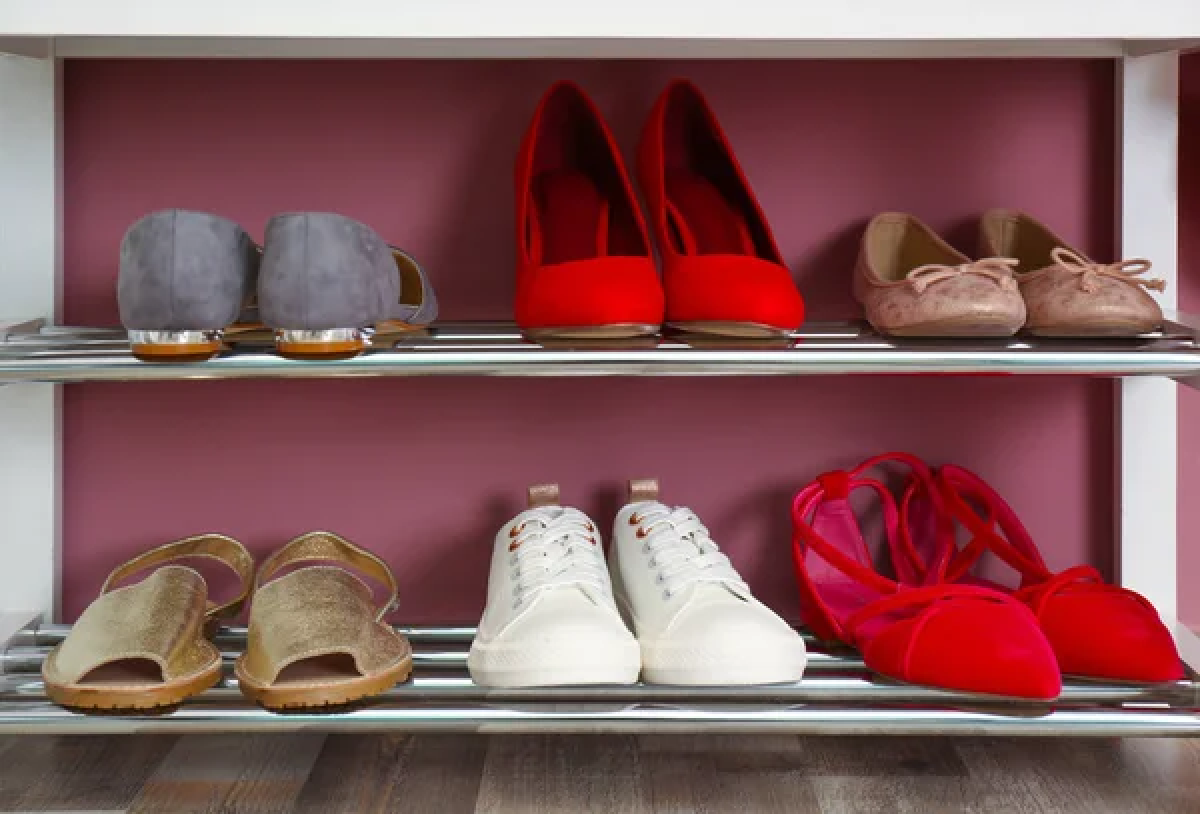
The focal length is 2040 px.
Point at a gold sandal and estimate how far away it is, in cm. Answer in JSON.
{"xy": [149, 633], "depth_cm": 122.4}
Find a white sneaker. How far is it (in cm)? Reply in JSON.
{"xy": [551, 605], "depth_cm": 123.6}
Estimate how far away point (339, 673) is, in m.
1.215
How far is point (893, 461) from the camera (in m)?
1.481
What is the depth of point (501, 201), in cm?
146.9
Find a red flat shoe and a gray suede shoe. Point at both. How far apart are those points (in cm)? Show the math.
Red flat shoe: pixel (1053, 599), depth: about 130.3 cm
Gray suede shoe: pixel (337, 287), depth: about 118.8 cm
Gap across the image: about 48.3 cm
Depth gap = 130.3 - 118.8 = 11.5 cm
Straight-line distance = sqrt(gap across the image^2 + depth gap^2) = sqrt(48.3^2 + 11.5^2) = 49.7 cm
